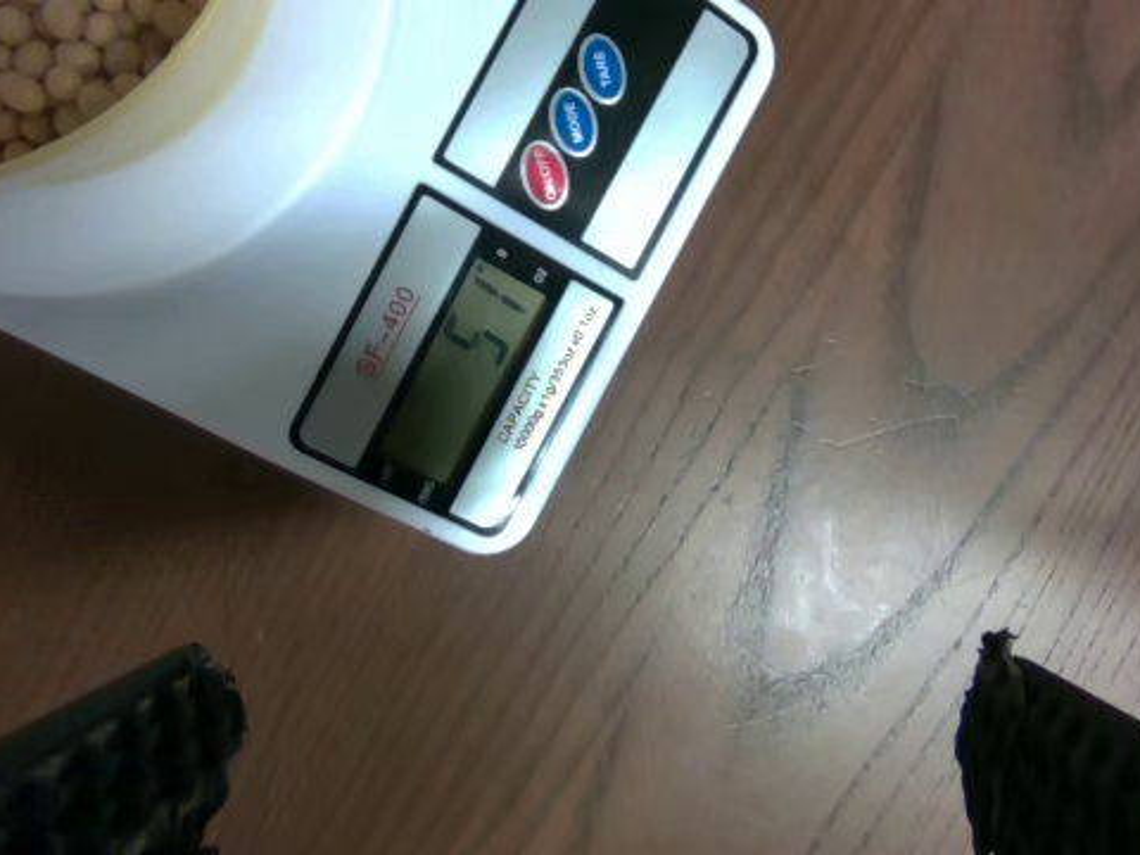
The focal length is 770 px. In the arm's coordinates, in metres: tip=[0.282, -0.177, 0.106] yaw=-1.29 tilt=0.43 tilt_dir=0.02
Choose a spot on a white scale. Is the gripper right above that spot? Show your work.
White scale: at (276, 231)
Going straight down, the gripper lands at: (552, 533)
Gap right in the image ≈ -0.063 m
Gap up in the image ≈ 0.073 m
Image right, in the arm's axes = (cos(yaw), sin(yaw)) = (cos(-1.29), sin(-1.29)) = (0.277, -0.961)
Image up, in the arm's axes = (-sin(yaw), cos(yaw)) = (0.961, 0.277)
Move = gap right × image right + gap up × image up = -0.063 × (0.277, -0.961) + 0.073 × (0.961, 0.277) = (0.053, 0.081) m
New position = tip + move = (0.282, -0.177) + (0.053, 0.081) = (0.335, -0.096) m
Length of the move = √(0.053² + 0.081²) = 0.097 m
Lined up (within 0.02 m)? 0.097 ≥ 0.02, so no
